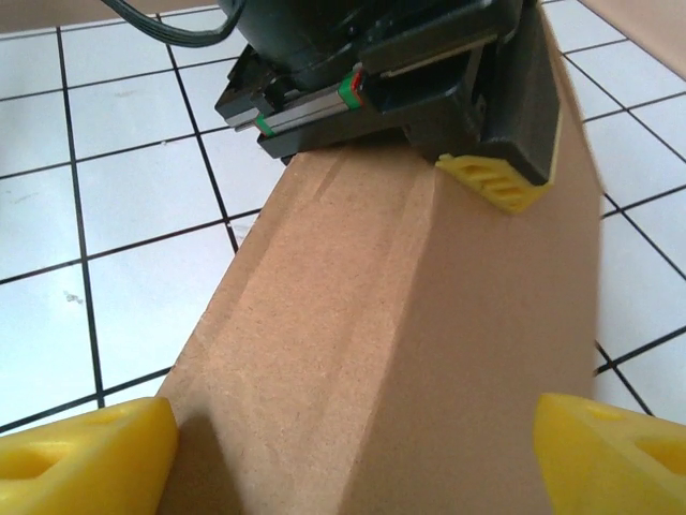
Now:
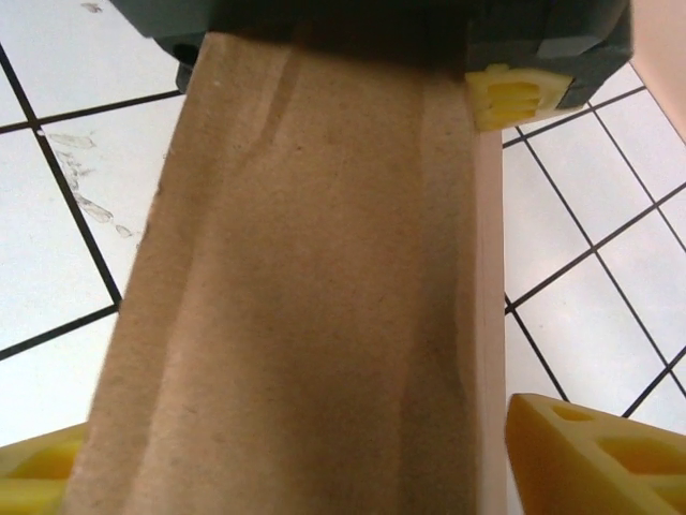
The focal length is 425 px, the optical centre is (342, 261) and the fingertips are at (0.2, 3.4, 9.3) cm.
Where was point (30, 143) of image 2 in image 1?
[223, 231]
